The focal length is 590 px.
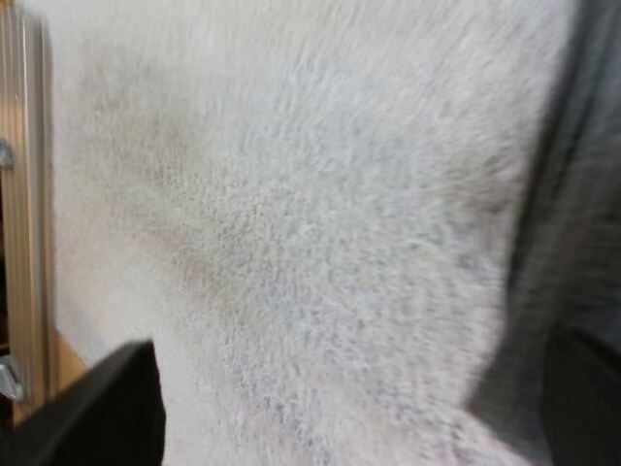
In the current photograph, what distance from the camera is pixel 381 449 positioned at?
0.234 m

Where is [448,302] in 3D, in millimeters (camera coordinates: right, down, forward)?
(44, 20, 197)

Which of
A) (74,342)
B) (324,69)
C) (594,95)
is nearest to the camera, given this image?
(594,95)

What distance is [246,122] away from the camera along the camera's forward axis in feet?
0.874

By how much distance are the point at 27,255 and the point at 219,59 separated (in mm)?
306

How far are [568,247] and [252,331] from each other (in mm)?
166

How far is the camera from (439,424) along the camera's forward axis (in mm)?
207

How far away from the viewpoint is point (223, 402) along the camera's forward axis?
12.54 inches

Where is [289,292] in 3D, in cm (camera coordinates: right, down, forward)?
(-1.2, 2.3, 26.2)

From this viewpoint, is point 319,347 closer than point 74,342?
Yes

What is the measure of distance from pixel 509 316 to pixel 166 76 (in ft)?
0.723

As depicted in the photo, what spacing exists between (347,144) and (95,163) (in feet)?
0.773

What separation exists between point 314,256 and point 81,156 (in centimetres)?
23.8

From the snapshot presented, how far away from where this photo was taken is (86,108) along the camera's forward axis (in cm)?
39.1

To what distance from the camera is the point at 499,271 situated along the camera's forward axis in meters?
0.180

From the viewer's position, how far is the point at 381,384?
8.95 inches

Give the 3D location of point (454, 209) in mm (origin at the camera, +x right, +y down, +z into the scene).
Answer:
(44, -11, 190)

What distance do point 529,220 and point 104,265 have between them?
317 mm

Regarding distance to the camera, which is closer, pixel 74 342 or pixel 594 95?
pixel 594 95

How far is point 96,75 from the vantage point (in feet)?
1.230

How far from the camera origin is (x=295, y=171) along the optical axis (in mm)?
247

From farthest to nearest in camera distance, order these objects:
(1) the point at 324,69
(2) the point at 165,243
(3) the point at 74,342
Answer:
(3) the point at 74,342
(2) the point at 165,243
(1) the point at 324,69

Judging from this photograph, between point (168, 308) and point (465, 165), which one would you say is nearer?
point (465, 165)
